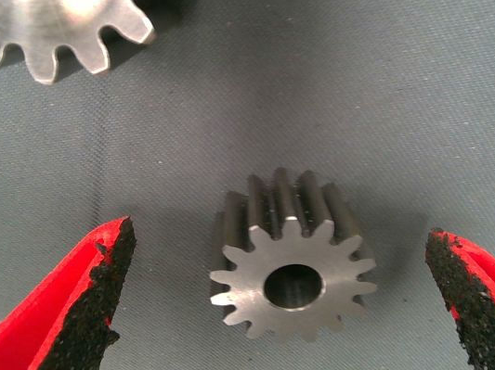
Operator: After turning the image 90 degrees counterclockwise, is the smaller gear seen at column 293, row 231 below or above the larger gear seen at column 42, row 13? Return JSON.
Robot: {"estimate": "above"}
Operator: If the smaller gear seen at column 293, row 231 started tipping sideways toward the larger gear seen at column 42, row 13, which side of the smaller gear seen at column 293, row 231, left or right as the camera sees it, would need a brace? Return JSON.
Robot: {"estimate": "left"}
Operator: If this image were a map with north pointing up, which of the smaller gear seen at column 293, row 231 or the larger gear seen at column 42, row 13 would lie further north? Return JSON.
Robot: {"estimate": "the larger gear"}
